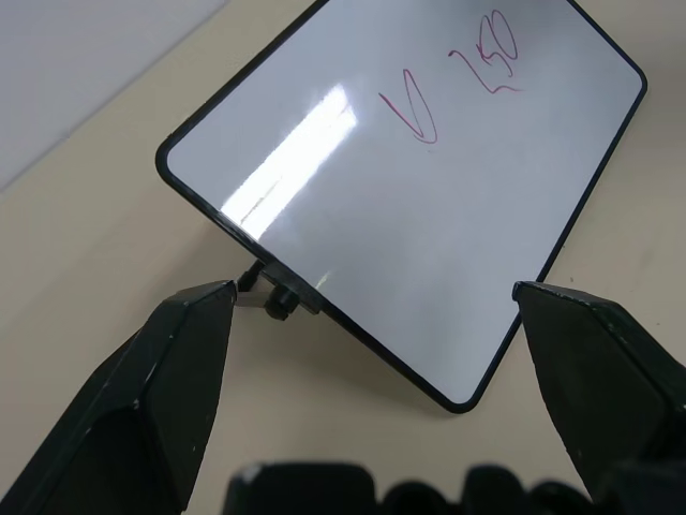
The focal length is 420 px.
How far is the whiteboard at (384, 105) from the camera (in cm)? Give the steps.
Actual span ~ 18.2 cm
Endpoints: (290, 28), (557, 245)
Span in pixels = sqrt((557 - 290)**2 + (245 - 28)**2) = 344 px
Depth = focal length * actual span / span in pixels = 420 * 18.2 / 344 = 22.2 cm
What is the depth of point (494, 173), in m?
0.23
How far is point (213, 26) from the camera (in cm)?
41.9
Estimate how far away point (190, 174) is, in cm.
16.8
